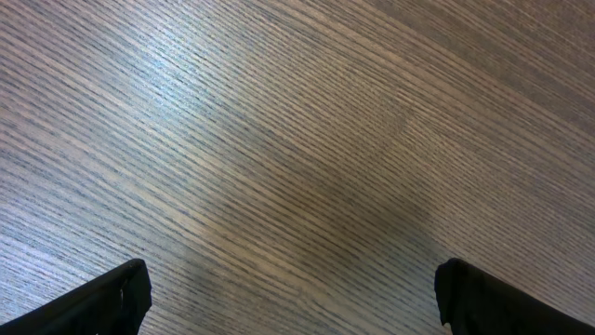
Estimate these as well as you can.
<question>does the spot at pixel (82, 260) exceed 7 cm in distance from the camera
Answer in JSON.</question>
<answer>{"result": true}</answer>
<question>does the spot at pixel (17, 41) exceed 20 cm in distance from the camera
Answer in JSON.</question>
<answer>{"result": false}</answer>
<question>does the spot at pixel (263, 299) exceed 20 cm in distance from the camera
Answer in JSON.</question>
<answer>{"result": false}</answer>
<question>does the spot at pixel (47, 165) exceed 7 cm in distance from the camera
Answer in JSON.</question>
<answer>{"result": true}</answer>
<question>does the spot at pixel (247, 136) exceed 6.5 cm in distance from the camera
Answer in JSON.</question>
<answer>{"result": true}</answer>
